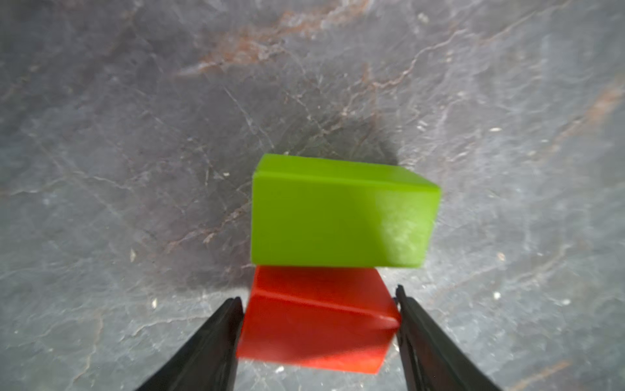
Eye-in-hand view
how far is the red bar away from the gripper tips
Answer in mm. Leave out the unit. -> 19
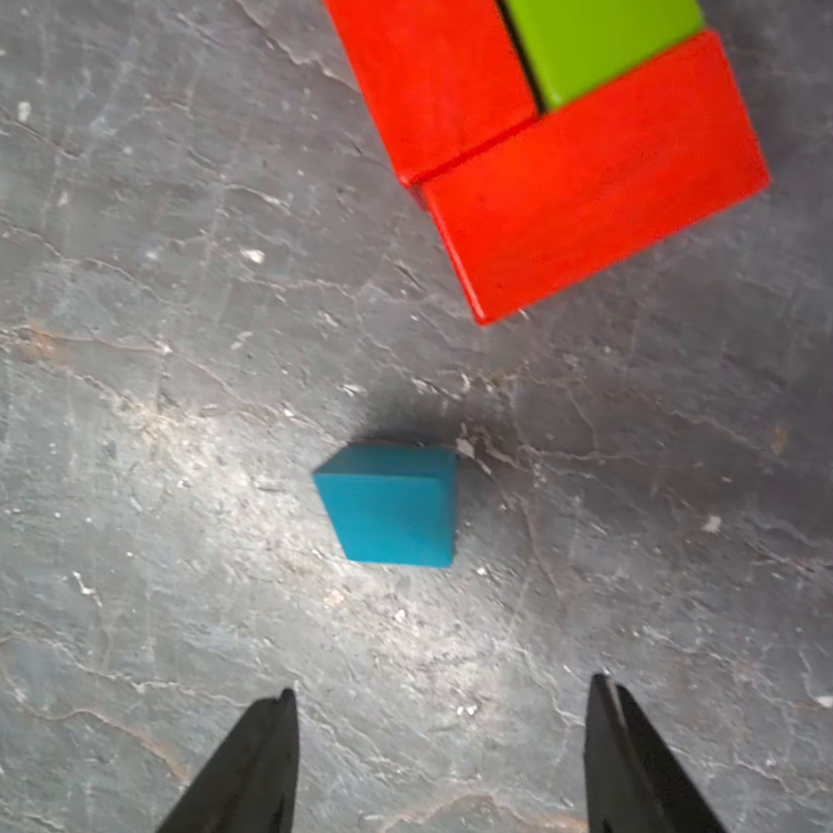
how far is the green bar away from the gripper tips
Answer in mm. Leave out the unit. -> 127
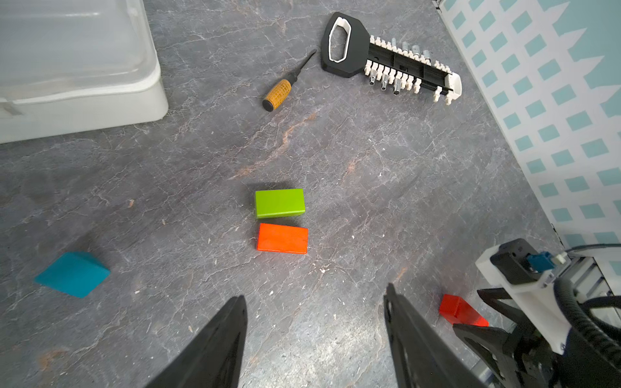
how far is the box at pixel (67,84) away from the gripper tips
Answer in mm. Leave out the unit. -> 265
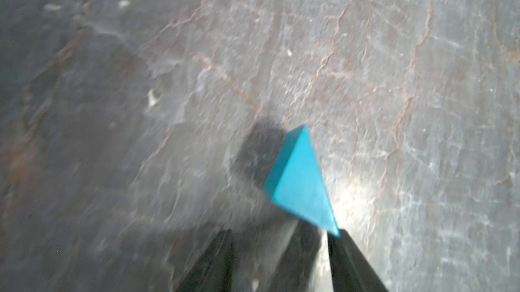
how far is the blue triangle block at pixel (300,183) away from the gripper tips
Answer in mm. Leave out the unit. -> 31
